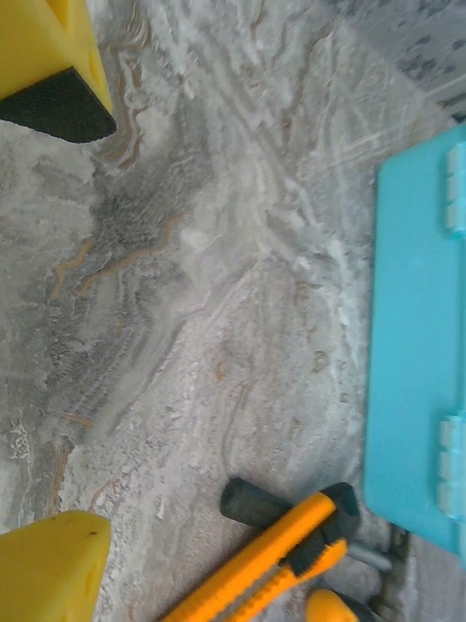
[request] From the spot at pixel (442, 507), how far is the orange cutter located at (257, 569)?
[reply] Around 10.3 cm
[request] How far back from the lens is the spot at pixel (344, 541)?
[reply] Around 19.8 cm
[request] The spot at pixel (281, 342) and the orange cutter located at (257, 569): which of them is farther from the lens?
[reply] The spot at pixel (281, 342)
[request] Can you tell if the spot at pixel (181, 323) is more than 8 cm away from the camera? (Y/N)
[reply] Y
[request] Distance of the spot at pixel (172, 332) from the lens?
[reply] Around 17.6 cm
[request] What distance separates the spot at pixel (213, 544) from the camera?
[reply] Around 18.5 cm
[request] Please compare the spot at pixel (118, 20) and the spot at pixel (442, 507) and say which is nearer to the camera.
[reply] The spot at pixel (118, 20)
